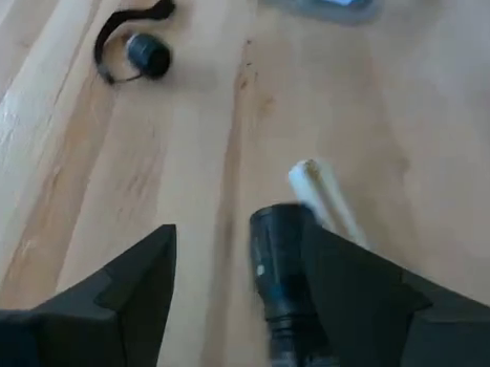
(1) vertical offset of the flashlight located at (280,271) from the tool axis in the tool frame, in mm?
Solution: 31 mm down
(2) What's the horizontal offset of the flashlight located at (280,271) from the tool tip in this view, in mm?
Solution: 21 mm right
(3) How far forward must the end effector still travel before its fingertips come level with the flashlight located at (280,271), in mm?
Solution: ~27 mm
